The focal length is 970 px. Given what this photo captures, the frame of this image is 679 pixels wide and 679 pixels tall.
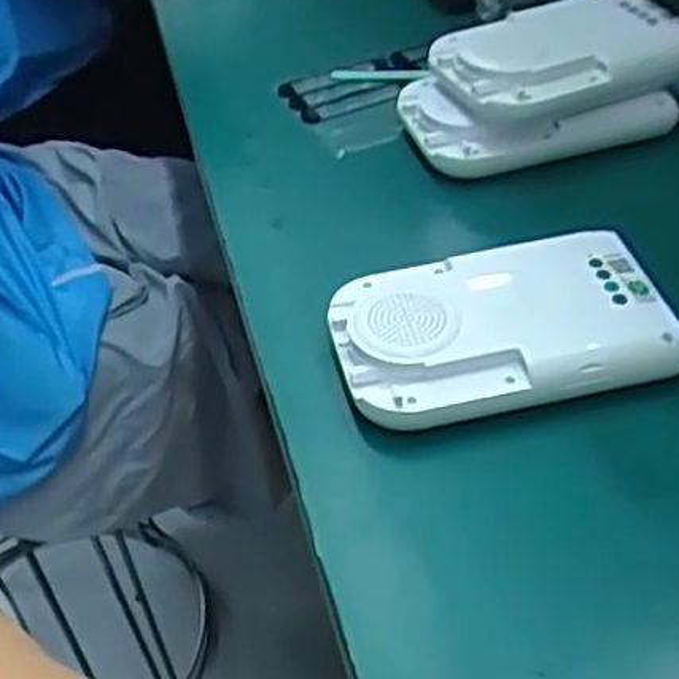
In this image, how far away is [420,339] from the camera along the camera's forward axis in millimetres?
420

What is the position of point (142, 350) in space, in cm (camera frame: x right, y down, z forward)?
(-15.7, 0.9, 77.3)

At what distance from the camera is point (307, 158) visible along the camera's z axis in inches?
22.72

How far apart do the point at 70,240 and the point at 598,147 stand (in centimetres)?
43.7

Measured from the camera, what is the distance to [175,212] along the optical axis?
81.5 centimetres

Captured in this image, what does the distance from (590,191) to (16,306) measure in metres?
0.427

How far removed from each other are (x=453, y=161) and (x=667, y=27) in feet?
0.506

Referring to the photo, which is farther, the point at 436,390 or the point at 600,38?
the point at 600,38

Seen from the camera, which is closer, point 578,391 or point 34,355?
point 578,391

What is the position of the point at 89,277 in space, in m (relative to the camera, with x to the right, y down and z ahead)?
(-0.200, -0.050, 0.782)

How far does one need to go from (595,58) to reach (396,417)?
0.263m

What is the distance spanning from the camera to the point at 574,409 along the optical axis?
0.424 m

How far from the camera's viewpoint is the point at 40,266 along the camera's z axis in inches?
30.58

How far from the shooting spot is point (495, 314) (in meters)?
0.436

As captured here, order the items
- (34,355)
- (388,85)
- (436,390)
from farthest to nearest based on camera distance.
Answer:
(34,355) → (388,85) → (436,390)

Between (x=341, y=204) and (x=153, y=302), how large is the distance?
29.1 cm

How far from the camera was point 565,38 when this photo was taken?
556 mm

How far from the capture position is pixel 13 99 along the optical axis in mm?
1089

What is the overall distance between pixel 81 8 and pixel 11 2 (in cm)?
7.6

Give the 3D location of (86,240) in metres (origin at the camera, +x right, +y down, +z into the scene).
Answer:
(-0.208, -0.081, 0.803)

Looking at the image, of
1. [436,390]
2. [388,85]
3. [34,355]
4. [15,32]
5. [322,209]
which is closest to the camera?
[436,390]

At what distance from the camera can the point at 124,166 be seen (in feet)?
2.845

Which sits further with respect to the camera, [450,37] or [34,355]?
[34,355]
